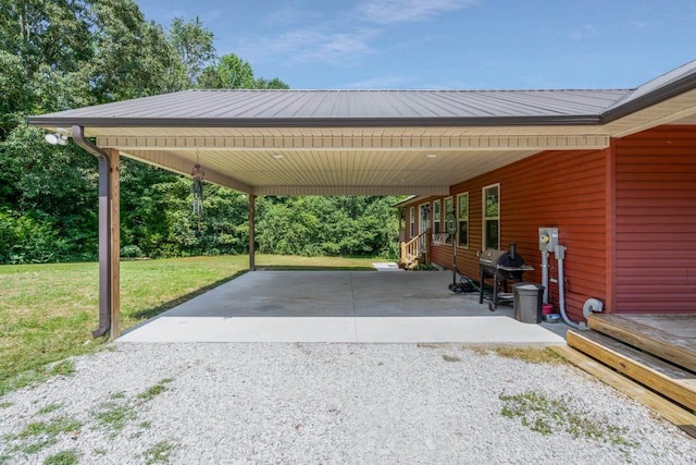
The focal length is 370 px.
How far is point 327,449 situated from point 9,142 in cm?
1762

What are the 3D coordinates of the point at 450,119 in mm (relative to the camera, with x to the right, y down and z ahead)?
(1117, -1229, 4016)

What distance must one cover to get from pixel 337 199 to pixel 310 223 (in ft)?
8.76

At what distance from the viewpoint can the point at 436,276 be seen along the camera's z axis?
10.5m

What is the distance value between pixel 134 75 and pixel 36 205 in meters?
6.91

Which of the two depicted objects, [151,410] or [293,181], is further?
[293,181]

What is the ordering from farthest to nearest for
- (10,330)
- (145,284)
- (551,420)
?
1. (145,284)
2. (10,330)
3. (551,420)

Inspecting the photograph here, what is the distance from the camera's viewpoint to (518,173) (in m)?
6.82

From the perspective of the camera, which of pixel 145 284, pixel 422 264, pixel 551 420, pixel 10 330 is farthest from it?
pixel 422 264

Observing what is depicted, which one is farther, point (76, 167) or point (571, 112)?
point (76, 167)

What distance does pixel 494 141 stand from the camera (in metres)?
4.63

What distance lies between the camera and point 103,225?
4.54 meters

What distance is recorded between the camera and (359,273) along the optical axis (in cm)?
1129

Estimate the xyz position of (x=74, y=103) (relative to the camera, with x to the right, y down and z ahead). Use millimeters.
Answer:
(-10626, -4985, 14359)

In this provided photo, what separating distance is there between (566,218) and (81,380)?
242 inches

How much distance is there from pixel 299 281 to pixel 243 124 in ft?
19.6

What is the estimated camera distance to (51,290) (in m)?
7.86

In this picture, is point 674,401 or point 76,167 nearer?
point 674,401

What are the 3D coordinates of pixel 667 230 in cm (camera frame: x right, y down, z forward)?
(389, -3, 450)

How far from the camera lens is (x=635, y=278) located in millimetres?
4508

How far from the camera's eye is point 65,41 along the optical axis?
52.5 feet

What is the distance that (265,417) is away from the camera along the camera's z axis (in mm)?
2760

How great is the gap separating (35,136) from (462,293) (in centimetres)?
1581
